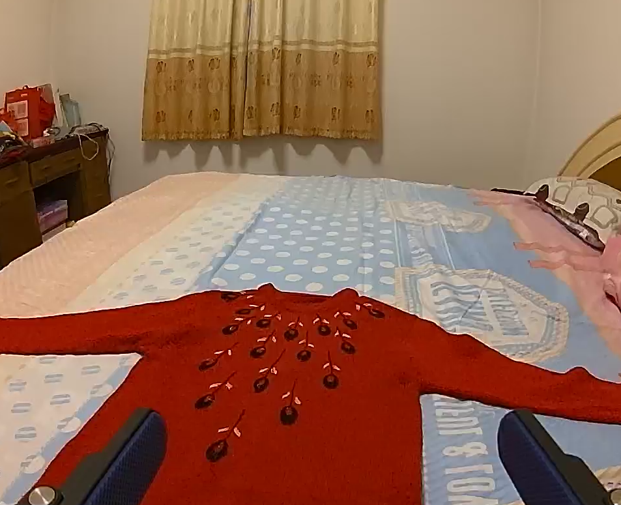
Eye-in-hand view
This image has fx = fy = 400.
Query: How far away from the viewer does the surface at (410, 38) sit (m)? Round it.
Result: 2.1
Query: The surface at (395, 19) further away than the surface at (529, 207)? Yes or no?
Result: Yes.
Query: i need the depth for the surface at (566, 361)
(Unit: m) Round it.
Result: 0.5
